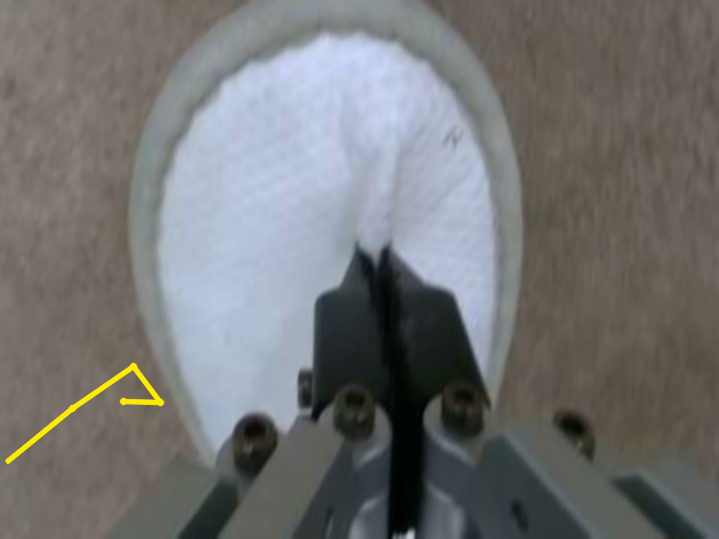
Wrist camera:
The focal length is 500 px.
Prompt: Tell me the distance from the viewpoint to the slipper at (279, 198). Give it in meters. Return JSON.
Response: {"estimate_m": 0.148}

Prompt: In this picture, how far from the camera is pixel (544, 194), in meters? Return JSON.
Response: {"estimate_m": 0.223}

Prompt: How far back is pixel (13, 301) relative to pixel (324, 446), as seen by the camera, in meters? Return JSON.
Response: {"estimate_m": 0.196}

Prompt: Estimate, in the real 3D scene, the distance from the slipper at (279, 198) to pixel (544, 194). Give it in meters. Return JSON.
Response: {"estimate_m": 0.130}

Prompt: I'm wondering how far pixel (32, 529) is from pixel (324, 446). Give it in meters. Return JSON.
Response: {"estimate_m": 0.341}

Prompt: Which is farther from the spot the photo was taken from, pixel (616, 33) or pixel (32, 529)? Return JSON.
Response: {"estimate": "pixel (32, 529)"}

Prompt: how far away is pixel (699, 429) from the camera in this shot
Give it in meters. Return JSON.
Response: {"estimate_m": 0.239}

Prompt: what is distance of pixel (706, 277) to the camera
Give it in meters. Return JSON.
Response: {"estimate_m": 0.222}

